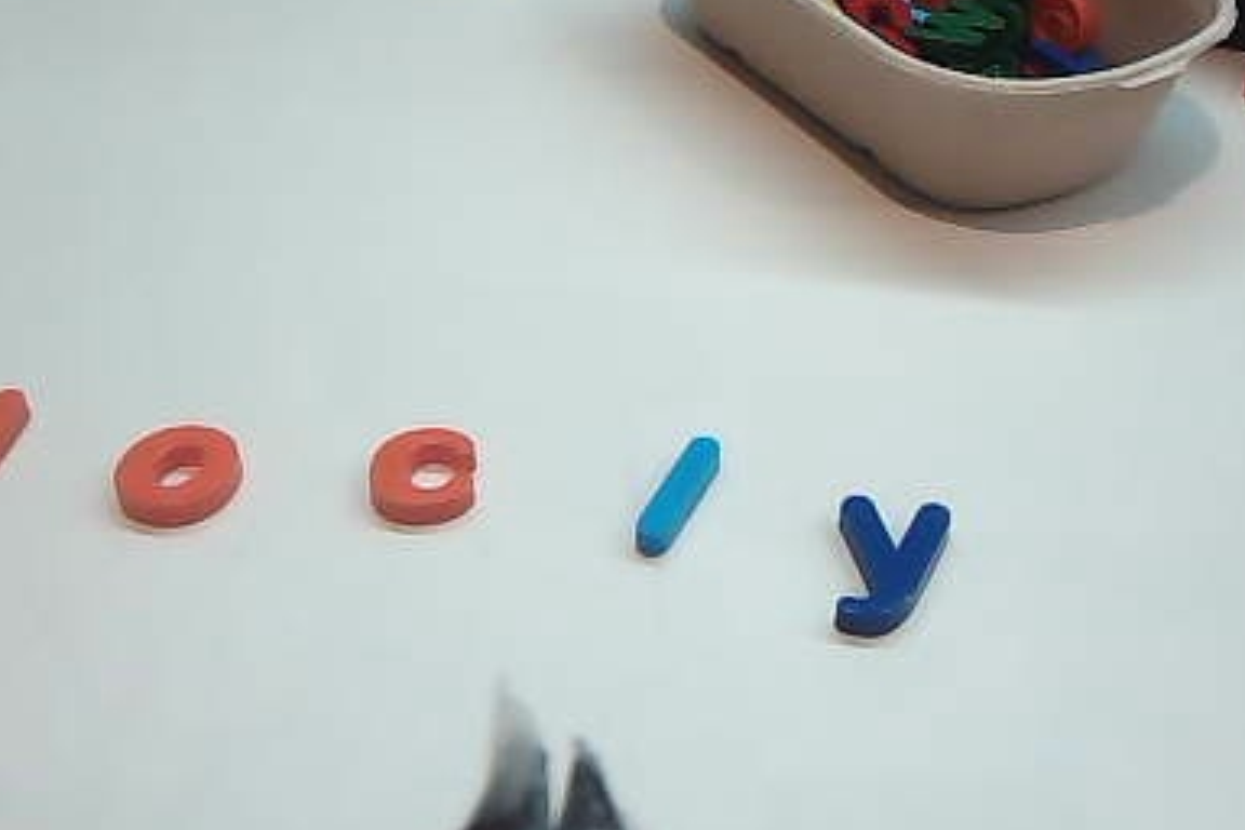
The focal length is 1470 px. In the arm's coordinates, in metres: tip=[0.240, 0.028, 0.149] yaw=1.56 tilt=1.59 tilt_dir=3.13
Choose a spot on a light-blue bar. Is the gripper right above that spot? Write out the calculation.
Light-blue bar: at (679, 491)
Spot straight below the gripper: below the picture
Error right in the picture: about 0.005 m
Error up in the picture: about 0.170 m
Picture right, in the arm's axes = (cos(yaw), sin(yaw)) = (cos(1.56), sin(1.56)) = (0.011, 1.000)
Picture up, in the arm's axes = (-sin(yaw), cos(yaw)) = (-1.000, 0.011)
Move = error right * picture right + error up * picture up = 0.005 * (0.011, 1.000) + 0.170 * (-1.000, 0.011) = (-0.170, 0.007) m
New position = tip + move = (0.240, 0.028) + (-0.170, 0.007) = (0.070, 0.035) m
Length of the move = sqrt((-0.170)^2 + 0.007^2) = 0.170 m
Lined up (within 0.02 m)? 0.170 >= 0.02, so no
